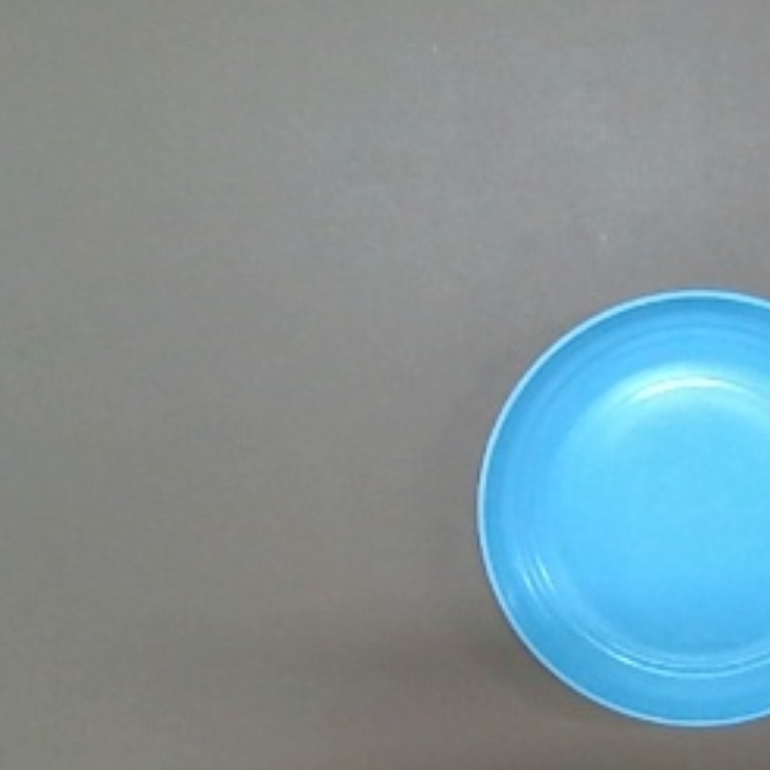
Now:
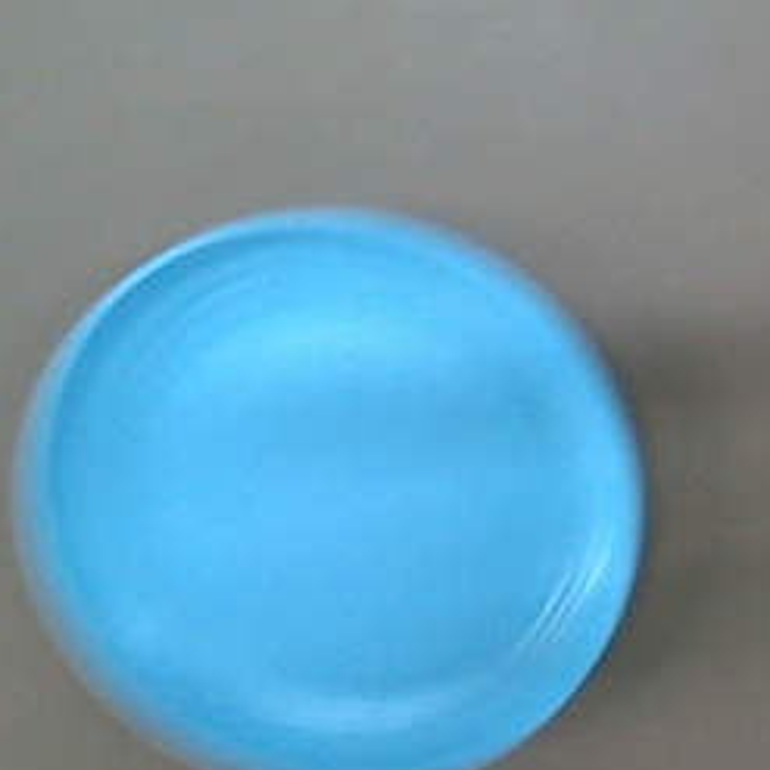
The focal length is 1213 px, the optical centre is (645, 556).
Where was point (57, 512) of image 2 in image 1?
[497, 486]
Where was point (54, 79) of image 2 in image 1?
[543, 188]
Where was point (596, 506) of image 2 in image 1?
out of view
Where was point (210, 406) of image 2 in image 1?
[610, 424]
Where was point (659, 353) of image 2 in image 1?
out of view
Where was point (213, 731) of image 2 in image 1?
[574, 666]
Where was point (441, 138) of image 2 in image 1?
out of view
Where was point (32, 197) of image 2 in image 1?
[512, 266]
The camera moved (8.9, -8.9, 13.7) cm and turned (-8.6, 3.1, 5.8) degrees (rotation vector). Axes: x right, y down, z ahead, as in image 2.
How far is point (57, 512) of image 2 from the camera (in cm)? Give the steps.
In image 1: (497, 486)
Lens distortion: small
With the camera's turn undone = (497, 486) rotated by (8.6, -3.1, -5.8) degrees = (410, 319)
Disparity in x = 410 - 57 = 353 px
Pixels from centre = 410 - 645 = -235 px
Depth = (focal length * move right - pixels from centre * move ahead) / disparity = (1213 * 8.9 - (-235) * 13.7) / 353 = (10795.7 - (-3219.5)) / 353 = 14015.2 / 353 = 39.7 cm
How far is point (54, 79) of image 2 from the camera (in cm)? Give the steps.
In image 1: (543, 188)
Lens distortion: small
With the camera's turn undone = (543, 188) rotated by (8.6, -3.1, -5.8) degrees = (420, -8)
Disparity in x = 420 - 54 = 366 px
Pixels from centre = 420 - 645 = -225 px
Depth = (focal length * move right - pixels from centre * move ahead) / disparity = (1213 * 8.9 - (-225) * 13.7) / 366 = (10795.7 - (-3082.5)) / 366 = 13878.2 / 366 = 37.9 cm
